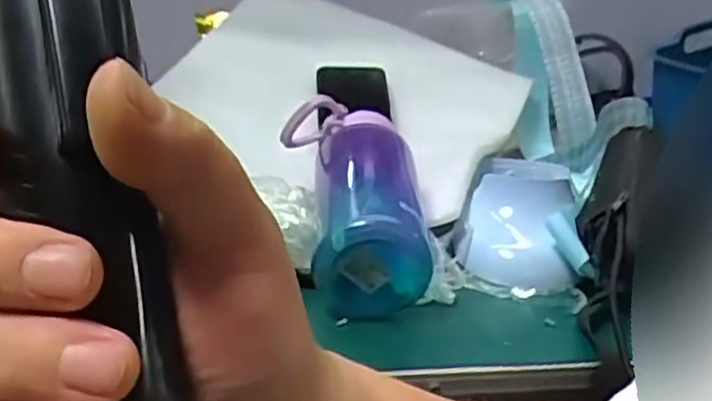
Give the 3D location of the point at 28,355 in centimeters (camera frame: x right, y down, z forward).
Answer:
(-6.6, 3.2, 14.6)

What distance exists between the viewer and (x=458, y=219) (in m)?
0.62

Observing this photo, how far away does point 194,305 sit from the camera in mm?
174

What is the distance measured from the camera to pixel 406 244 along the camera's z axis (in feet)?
1.66

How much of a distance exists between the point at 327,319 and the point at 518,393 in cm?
14.5

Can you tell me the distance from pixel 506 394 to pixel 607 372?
7.2cm

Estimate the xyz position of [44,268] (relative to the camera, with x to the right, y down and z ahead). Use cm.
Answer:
(-6.5, 1.4, 14.9)

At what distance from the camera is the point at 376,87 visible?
2.995ft

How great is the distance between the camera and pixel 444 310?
0.55 m

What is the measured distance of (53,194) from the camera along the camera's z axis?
0.18m

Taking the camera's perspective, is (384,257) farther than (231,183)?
Yes

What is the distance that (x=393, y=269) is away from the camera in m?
0.52

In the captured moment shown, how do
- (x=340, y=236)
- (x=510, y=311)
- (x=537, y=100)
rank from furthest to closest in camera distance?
(x=537, y=100) → (x=510, y=311) → (x=340, y=236)

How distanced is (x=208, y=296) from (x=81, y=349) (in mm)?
34

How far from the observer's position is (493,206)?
600 millimetres

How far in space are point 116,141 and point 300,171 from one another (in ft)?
3.04

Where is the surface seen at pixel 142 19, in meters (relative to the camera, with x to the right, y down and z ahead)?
(-0.424, -0.359, 1.430)

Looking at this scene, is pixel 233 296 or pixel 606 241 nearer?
pixel 233 296

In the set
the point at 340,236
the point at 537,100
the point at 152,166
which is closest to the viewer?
the point at 152,166

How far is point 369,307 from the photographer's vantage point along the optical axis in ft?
1.75

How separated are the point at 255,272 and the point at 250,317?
11 mm

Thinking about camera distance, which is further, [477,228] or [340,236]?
[477,228]

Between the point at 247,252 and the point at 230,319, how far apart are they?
1.7cm
